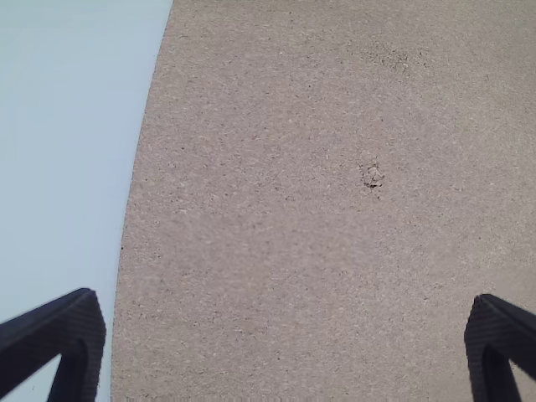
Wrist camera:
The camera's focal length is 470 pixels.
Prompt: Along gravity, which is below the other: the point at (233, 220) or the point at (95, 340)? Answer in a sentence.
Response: The point at (233, 220) is lower.

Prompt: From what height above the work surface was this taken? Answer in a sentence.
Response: The camera is at 22.6 centimeters.

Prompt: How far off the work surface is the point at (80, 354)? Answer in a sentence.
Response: It's 13.4 centimeters up.

